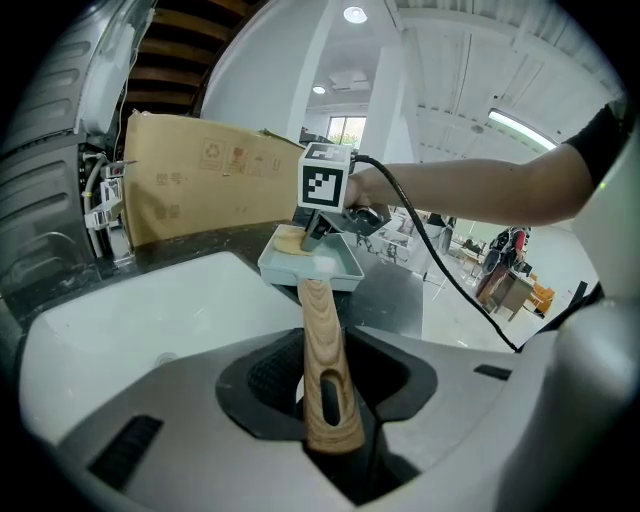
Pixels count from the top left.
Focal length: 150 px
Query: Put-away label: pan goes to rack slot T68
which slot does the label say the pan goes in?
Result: T68
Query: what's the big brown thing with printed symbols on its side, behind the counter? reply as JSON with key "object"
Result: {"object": "cardboard box"}
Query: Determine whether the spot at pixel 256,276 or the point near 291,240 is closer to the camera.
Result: The spot at pixel 256,276
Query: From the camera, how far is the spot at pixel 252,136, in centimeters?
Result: 30.0cm
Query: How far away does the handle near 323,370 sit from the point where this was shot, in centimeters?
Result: 8.4cm
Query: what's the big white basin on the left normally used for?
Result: washing things
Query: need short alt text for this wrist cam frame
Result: Gripper view of a pan beside a white sink
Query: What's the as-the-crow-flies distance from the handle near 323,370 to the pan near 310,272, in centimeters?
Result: 13.8cm
